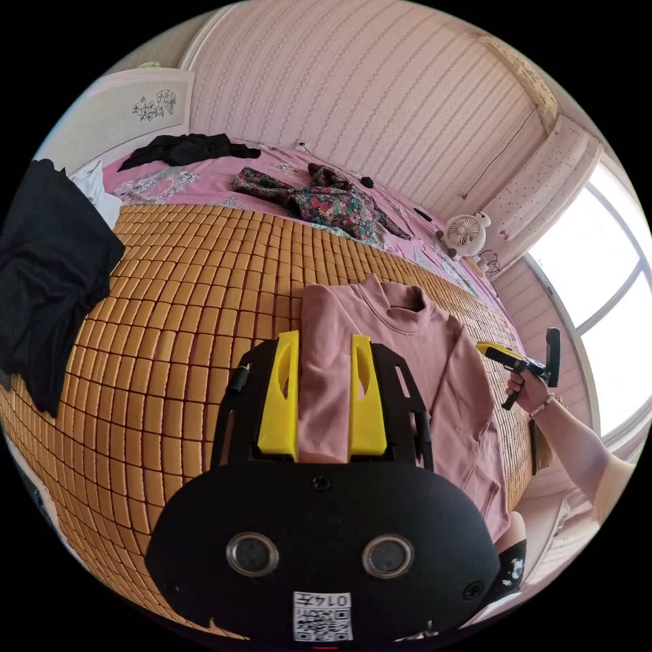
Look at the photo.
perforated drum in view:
N.
camera-to-floral garment distance:
0.44 m.
lens-to-pixel (248, 262) distance:
0.32 m.
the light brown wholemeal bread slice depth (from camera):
Not in this picture.
camera range to pixel (224, 308):
0.25 m.
the bamboo mat at (190, 299) distance to camera:
0.24 m.
